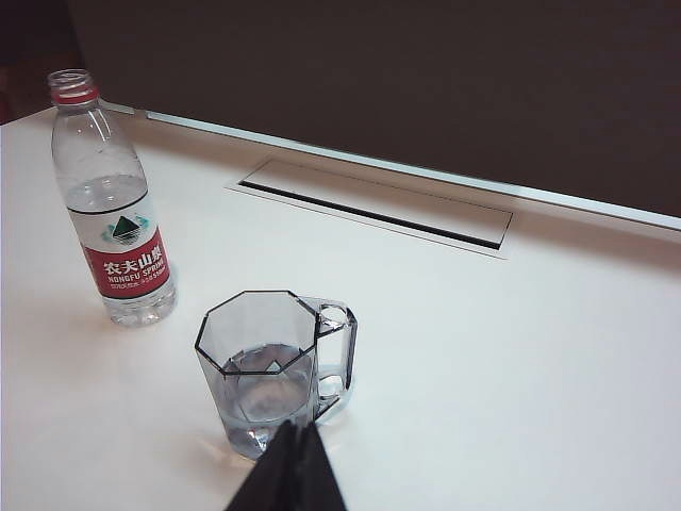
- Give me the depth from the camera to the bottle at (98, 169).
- 37.9 centimeters
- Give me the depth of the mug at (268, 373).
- 28.9 centimeters
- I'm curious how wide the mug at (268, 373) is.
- 10.6 centimeters
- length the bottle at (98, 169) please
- 22.8 centimeters
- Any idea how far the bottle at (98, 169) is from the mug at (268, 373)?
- 22.0 centimeters
